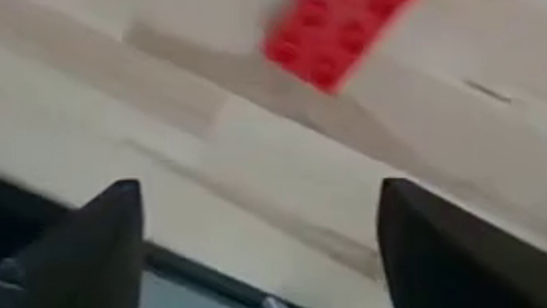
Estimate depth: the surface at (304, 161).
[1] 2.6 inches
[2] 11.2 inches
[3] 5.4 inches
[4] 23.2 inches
[2]
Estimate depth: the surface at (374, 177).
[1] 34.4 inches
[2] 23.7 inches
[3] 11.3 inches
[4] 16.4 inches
[3]
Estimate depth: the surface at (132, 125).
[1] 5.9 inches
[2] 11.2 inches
[2]
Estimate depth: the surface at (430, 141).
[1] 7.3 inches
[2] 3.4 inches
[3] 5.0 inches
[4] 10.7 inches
[4]
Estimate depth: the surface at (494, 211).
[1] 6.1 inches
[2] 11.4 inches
[2]
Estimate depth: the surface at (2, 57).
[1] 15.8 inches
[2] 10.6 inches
[2]
